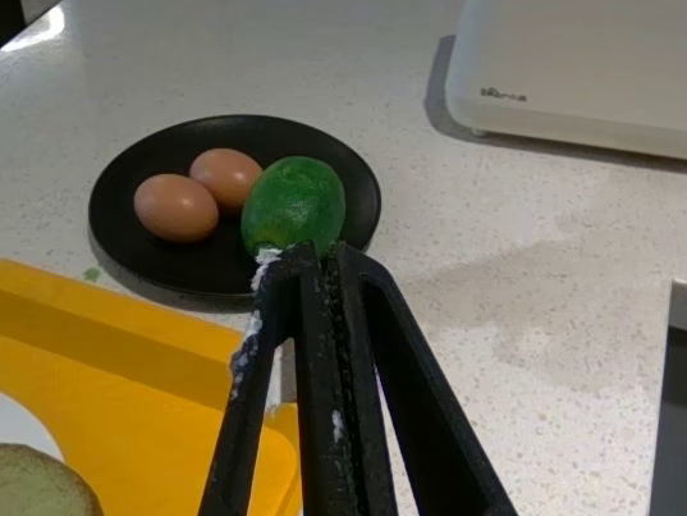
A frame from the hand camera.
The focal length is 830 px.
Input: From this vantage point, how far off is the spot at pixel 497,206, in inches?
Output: 24.5 inches
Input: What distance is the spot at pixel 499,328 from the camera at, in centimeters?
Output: 53.1 centimeters
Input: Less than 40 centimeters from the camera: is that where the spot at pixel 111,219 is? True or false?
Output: False
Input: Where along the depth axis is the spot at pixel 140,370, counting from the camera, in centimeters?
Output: 46.9 centimeters
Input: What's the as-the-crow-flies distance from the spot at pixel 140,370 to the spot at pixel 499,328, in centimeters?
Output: 22.5 centimeters
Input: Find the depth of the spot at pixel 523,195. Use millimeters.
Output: 634 millimeters
